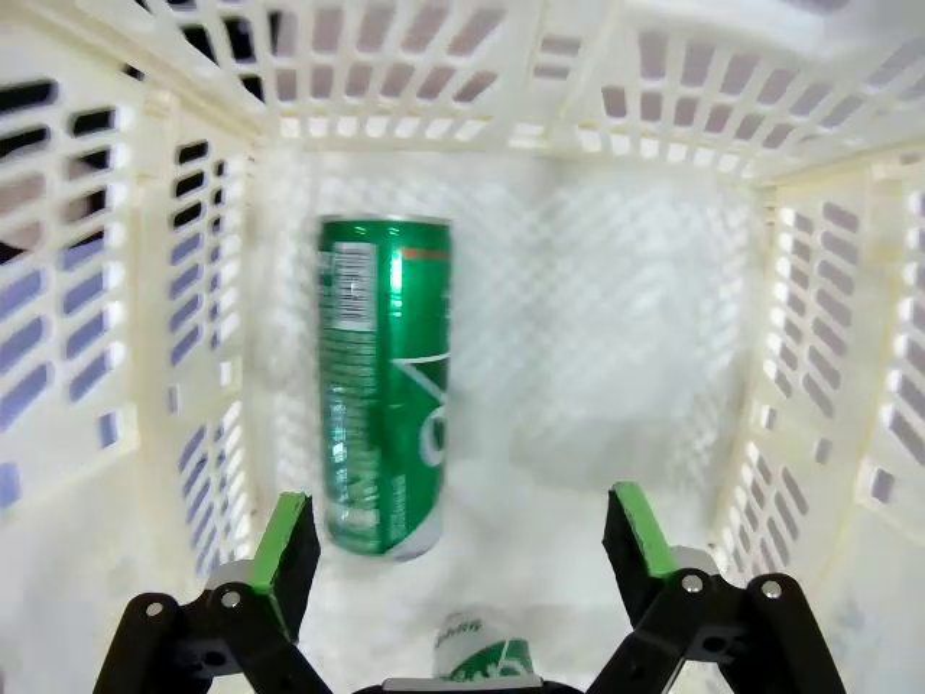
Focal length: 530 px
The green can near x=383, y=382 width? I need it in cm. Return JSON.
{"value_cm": 4.5}
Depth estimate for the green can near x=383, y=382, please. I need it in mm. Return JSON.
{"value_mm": 174}
